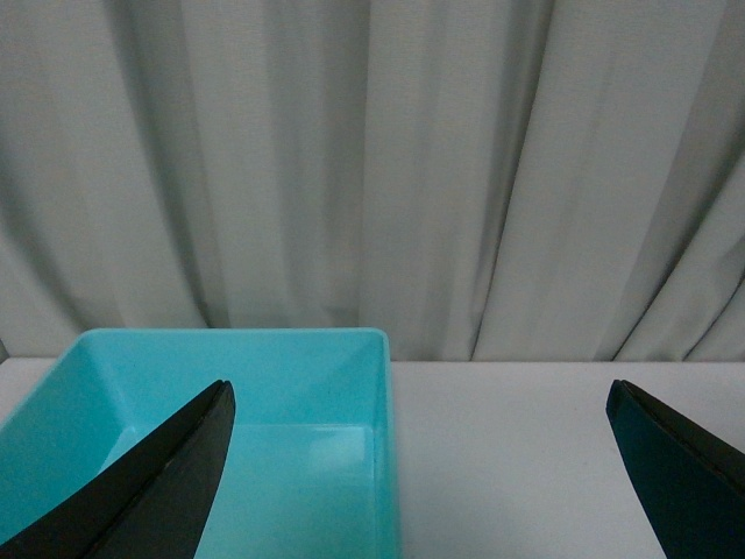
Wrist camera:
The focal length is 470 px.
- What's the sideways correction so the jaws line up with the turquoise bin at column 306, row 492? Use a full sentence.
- The lateral move that lines the hand up with the turquoise bin at column 306, row 492 is 61 mm to the left.
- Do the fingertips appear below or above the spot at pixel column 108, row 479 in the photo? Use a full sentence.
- The fingertips appear above the spot at pixel column 108, row 479 in the photo.
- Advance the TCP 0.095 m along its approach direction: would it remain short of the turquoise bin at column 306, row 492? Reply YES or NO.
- YES
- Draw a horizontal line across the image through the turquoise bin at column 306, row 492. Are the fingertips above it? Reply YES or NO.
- YES.
